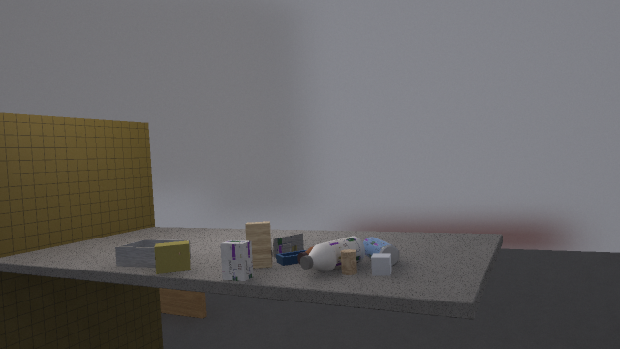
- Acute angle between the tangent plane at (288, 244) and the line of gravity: 0 deg
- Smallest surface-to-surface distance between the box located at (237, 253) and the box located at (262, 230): 2.9 inches
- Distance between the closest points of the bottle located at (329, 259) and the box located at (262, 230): 4.6 inches
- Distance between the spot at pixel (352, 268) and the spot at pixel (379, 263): 2.5 inches
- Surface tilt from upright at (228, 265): 0 deg
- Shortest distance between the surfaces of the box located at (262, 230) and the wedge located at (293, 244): 3.6 inches
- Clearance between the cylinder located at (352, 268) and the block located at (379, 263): 1.4 inches
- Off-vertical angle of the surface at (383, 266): 0 deg
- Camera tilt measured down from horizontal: 2 deg
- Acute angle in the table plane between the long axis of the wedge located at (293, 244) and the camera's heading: 47 deg
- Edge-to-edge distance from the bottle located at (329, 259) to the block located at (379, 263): 2.3 inches
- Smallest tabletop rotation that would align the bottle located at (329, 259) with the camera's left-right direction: 44 deg
